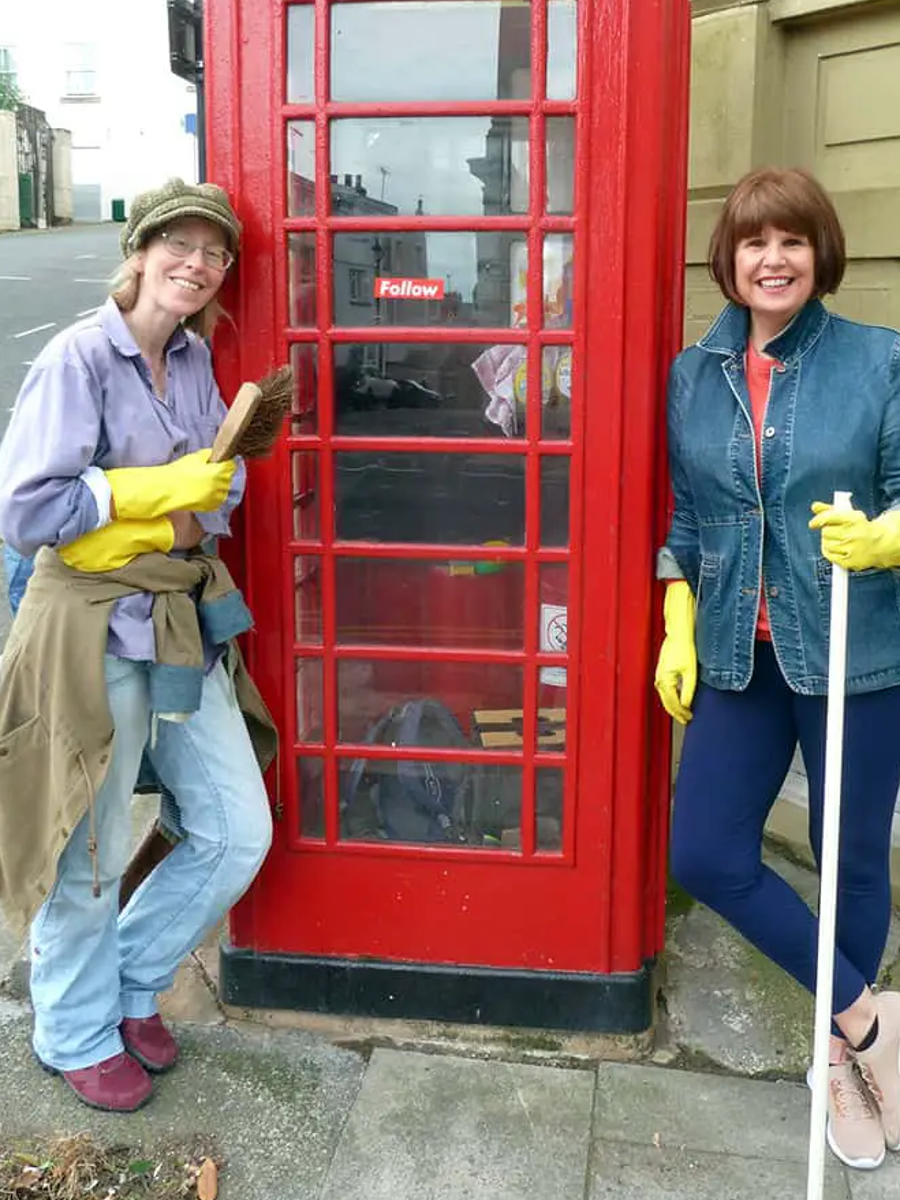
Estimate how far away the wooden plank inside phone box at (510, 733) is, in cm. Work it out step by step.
Edge pixels: (472, 732), (565, 730)
True span ≈ 22.0 cm
Apparent span = √((565 − 472)² + (732 − 730)²) = 93 px
Focal length ≈ 1180 px
Depth = focal length × true span / apparent span = 1180 × 22.0 / 93 = 279.1 cm
